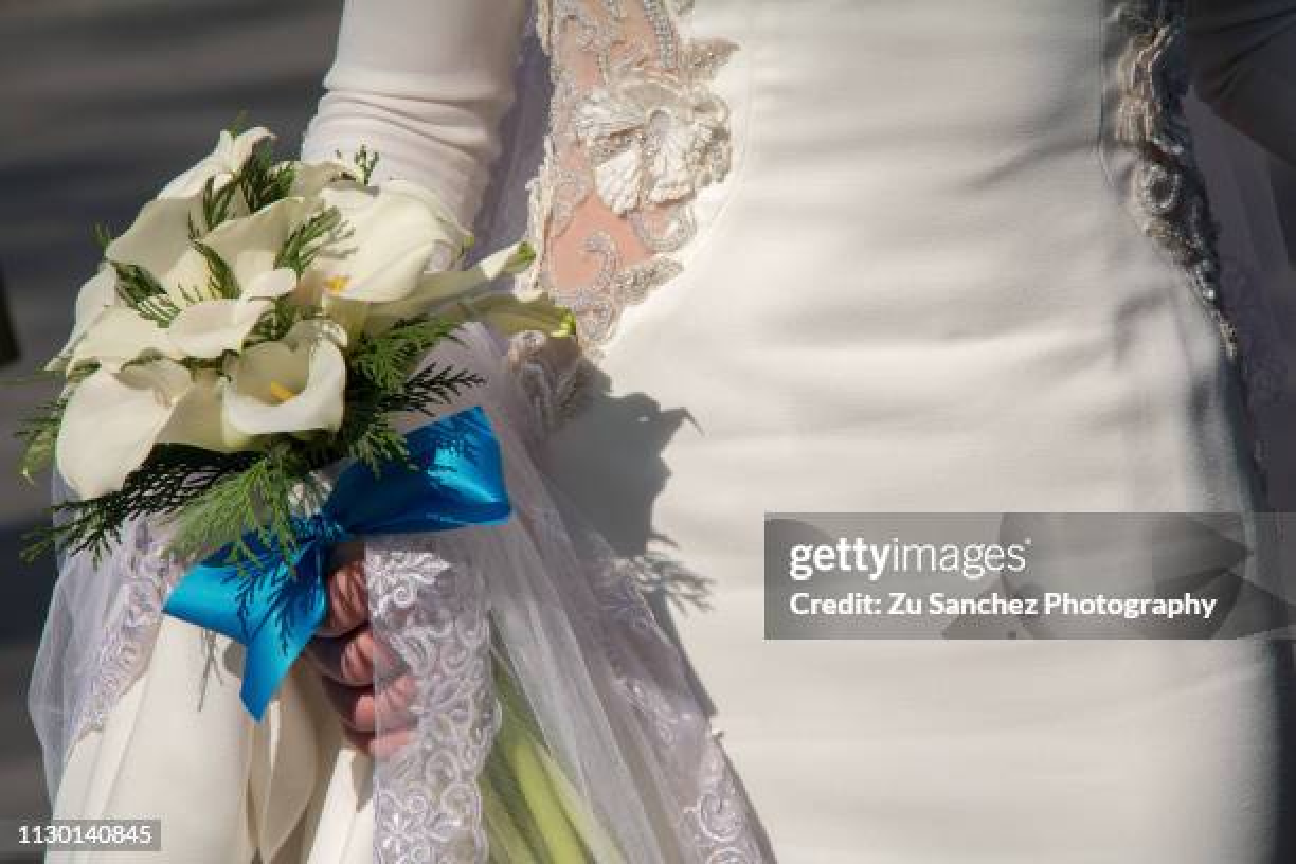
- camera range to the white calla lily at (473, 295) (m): 1.85
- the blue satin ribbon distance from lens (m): 1.78
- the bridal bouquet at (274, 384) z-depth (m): 1.73
